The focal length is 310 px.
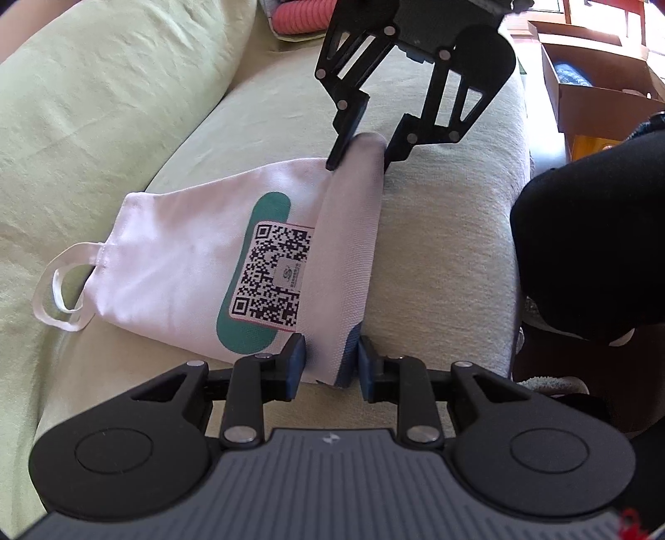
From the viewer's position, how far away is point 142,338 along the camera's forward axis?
0.804 feet

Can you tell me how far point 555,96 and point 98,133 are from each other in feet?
2.87

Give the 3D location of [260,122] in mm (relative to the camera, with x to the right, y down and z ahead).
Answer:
(-98, -195, 365)

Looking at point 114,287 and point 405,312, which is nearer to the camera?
point 405,312

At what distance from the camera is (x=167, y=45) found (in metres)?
0.42

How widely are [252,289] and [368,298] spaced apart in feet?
0.26

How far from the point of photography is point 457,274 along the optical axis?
16.2 cm

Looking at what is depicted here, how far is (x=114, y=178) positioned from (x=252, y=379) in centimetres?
51.1

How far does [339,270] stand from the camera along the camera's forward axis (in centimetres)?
17.2

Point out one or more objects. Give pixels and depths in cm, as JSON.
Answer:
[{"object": "white bag", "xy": [187, 266], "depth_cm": 24.3}, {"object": "square code", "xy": [274, 274], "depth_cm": 20.0}, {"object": "green sofa", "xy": [437, 258], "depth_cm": 17.2}]

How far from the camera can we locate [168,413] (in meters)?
0.06

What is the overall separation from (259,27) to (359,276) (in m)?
0.77

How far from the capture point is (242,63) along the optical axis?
57.7 cm

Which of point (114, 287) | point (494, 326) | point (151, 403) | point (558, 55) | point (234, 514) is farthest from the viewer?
point (558, 55)

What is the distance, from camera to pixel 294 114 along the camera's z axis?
337 millimetres

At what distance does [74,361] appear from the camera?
0.30m

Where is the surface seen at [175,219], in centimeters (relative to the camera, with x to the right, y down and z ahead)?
(-16.6, -5.5, 28.9)

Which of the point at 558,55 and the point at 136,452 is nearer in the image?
the point at 136,452
